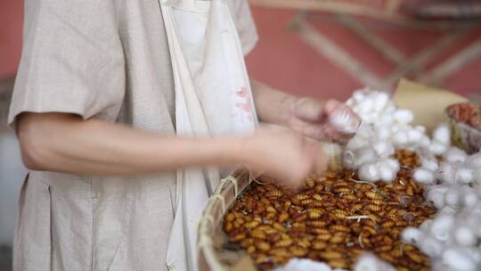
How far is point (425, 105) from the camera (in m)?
1.697
